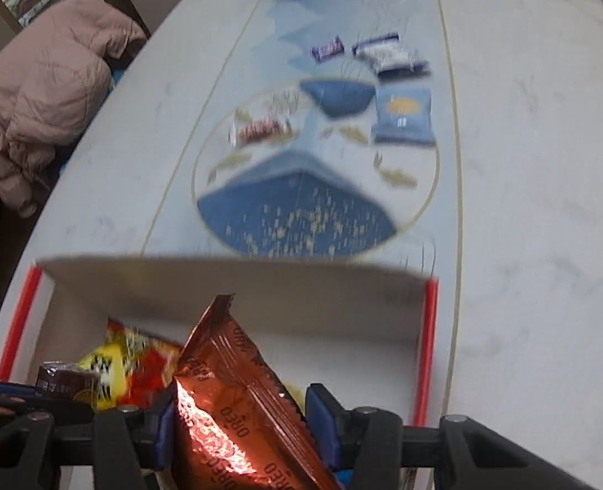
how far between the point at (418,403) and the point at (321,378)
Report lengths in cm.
approximately 12.6 cm
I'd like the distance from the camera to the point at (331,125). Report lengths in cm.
approximately 41.9 cm
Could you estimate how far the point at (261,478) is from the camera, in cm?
approximately 10.1 cm
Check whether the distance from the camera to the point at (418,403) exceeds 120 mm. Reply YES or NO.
YES
